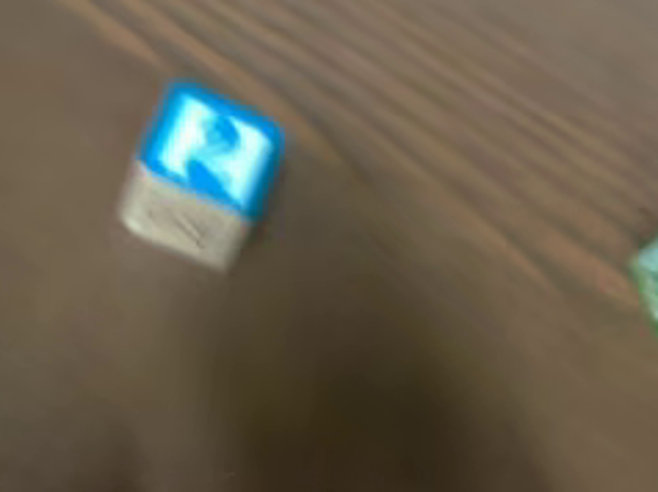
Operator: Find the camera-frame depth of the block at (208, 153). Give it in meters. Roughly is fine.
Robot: 0.22m
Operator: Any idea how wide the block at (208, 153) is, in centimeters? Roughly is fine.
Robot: 3cm
